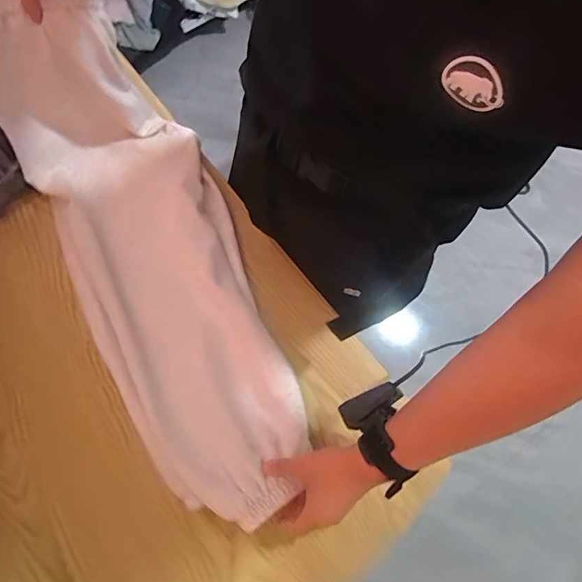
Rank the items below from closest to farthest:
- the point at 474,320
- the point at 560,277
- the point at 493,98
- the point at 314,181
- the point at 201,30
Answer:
the point at 493,98, the point at 560,277, the point at 314,181, the point at 474,320, the point at 201,30

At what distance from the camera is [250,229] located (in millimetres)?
673

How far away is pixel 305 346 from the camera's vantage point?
63.3 cm

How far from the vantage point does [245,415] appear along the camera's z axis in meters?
0.557

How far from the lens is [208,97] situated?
1616 mm

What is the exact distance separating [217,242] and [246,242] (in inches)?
2.05

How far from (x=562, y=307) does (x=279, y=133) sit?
27.9cm

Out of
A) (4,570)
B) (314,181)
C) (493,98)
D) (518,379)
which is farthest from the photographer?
(4,570)

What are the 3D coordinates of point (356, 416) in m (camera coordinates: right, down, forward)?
(0.071, 0.138, 0.488)

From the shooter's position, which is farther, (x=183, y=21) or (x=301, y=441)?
(x=183, y=21)

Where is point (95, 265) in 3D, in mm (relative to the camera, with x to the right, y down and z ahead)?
(-280, -38, 591)

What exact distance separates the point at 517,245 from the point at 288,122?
1305mm

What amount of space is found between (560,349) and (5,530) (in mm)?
626

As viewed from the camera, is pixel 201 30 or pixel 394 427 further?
pixel 201 30

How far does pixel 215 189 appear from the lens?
0.672 meters

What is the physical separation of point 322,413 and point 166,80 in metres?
1.489

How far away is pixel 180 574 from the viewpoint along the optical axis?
21.26 inches

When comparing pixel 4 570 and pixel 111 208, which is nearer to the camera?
pixel 4 570

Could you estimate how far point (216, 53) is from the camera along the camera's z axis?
65.98 inches

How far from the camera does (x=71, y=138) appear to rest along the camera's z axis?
65.7 cm

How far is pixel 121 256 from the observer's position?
60.2 centimetres

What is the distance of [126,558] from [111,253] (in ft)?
1.295

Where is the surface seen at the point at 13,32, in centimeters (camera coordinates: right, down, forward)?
(-36.8, -34.3, 52.5)
